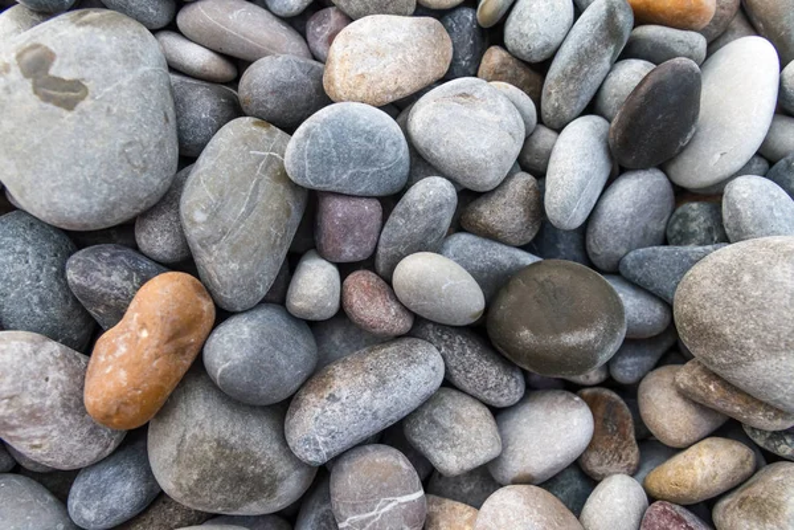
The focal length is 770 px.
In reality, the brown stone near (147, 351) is 0.04 m wide.
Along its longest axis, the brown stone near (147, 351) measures 0.08 m.
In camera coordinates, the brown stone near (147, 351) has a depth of 0.34 m.
